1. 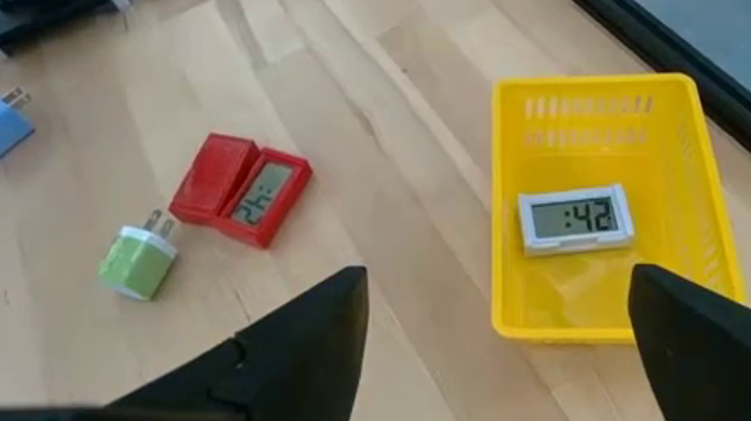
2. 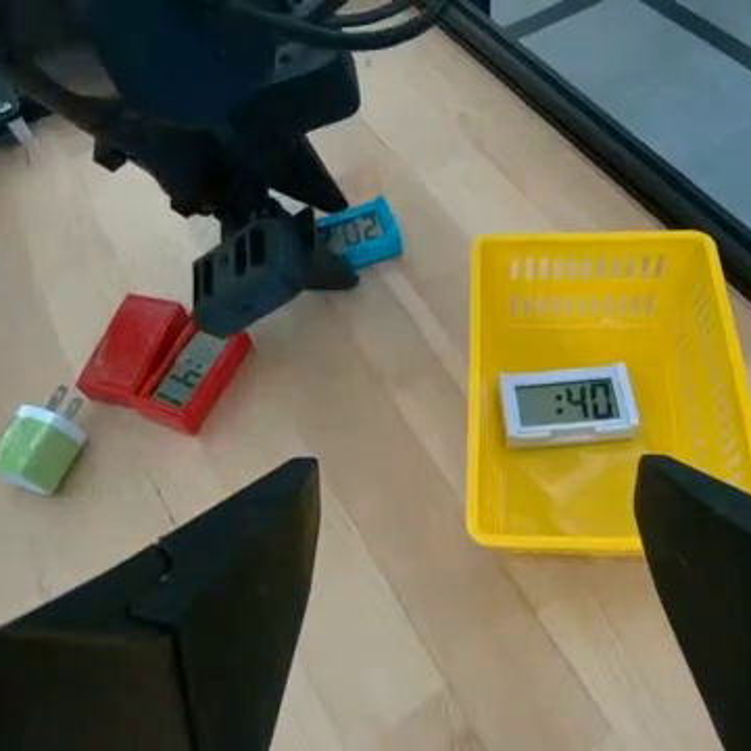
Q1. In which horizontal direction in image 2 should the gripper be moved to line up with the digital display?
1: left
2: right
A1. 2: right

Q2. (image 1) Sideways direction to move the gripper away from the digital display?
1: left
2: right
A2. 2: right

